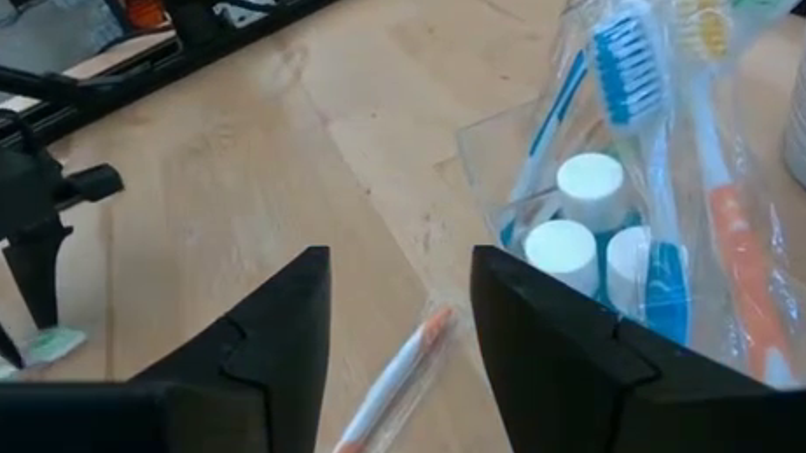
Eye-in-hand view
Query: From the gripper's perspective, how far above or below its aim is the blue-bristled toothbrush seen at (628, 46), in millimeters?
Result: 35 up
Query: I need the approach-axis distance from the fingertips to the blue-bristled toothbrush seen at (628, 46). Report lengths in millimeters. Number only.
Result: 48
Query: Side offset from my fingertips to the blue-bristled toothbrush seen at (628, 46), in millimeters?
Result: 61 to the right
